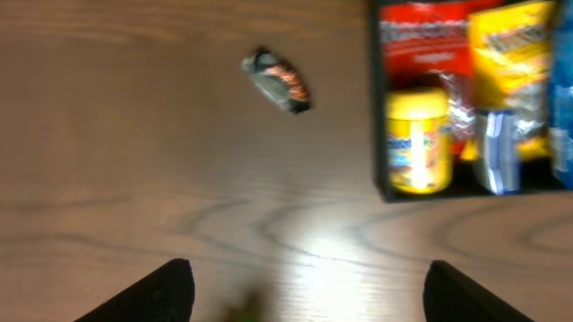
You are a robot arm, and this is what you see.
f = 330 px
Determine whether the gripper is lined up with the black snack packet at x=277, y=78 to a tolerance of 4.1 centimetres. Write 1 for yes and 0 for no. 1
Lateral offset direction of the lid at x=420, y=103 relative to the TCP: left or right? right
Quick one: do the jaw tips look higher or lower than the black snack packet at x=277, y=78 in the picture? lower
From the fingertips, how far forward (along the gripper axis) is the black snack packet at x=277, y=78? 10.9 inches
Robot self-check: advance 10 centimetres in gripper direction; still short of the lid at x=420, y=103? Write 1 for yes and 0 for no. 1
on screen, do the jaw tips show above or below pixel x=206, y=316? above
